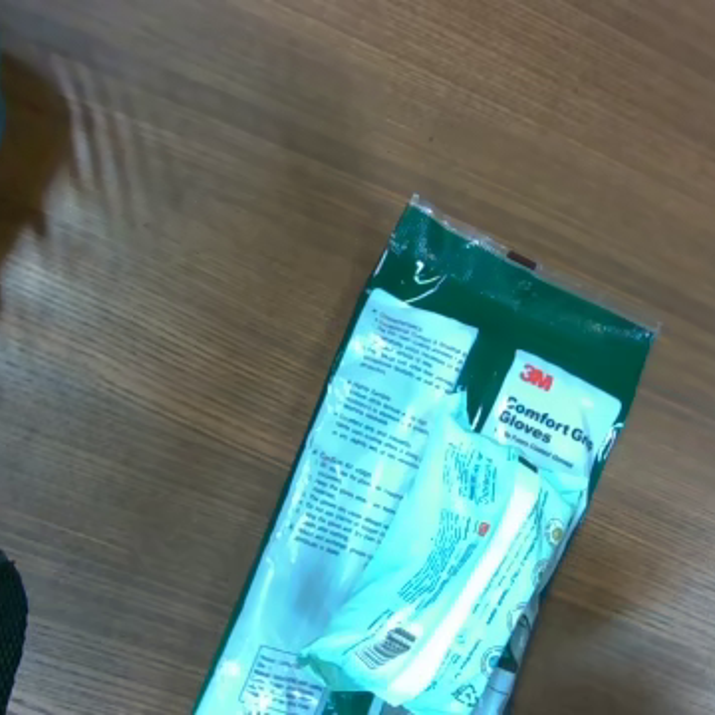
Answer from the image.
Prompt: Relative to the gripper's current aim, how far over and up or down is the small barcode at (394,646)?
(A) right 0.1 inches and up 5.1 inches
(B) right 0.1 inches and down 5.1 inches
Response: B

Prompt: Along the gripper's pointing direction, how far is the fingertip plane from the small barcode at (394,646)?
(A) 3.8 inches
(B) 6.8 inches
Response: A

